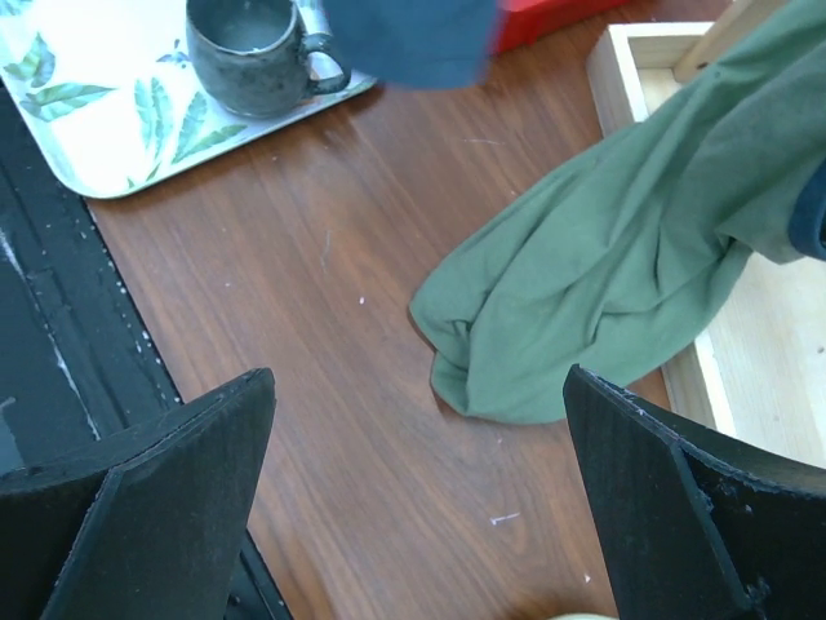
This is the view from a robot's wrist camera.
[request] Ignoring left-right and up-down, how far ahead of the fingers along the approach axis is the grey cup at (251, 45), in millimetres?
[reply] 333
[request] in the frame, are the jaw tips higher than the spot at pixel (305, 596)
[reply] yes
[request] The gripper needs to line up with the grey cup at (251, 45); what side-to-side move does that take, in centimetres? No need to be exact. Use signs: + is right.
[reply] -13
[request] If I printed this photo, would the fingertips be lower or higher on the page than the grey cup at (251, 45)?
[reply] lower
